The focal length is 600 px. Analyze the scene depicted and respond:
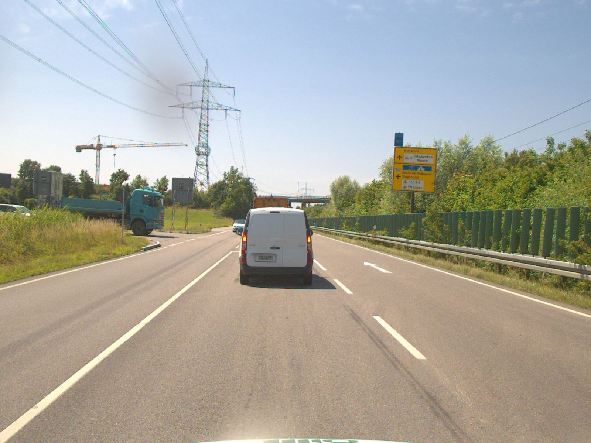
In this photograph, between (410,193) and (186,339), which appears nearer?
(186,339)

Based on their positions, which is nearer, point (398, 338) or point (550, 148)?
point (398, 338)

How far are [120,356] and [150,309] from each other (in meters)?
3.38

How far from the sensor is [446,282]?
51.1 feet

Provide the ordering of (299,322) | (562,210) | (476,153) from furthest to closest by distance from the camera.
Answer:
(476,153), (562,210), (299,322)

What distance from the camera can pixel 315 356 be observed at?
22.5 ft

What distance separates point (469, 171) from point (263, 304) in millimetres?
23824

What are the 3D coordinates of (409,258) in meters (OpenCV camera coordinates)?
(4.77, 1.49, 25.15)

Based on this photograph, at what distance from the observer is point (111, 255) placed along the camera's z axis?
22837mm

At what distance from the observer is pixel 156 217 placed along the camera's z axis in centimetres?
4512

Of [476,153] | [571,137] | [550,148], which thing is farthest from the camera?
[476,153]

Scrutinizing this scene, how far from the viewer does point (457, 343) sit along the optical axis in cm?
759

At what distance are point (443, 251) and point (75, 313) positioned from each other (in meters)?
16.4

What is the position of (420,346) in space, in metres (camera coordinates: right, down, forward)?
(1.55, 1.48, 7.46)

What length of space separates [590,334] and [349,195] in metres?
70.3

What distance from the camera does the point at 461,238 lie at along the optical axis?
71.8 ft

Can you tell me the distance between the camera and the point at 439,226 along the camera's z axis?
24120 mm

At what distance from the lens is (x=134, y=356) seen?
260 inches

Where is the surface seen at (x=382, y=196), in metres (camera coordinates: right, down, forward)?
(7.55, -2.04, 51.93)

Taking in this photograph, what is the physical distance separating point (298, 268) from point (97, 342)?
685cm

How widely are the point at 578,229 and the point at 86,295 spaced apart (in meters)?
10.9

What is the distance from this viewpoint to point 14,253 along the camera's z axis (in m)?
19.5

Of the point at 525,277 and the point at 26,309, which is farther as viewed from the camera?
the point at 525,277
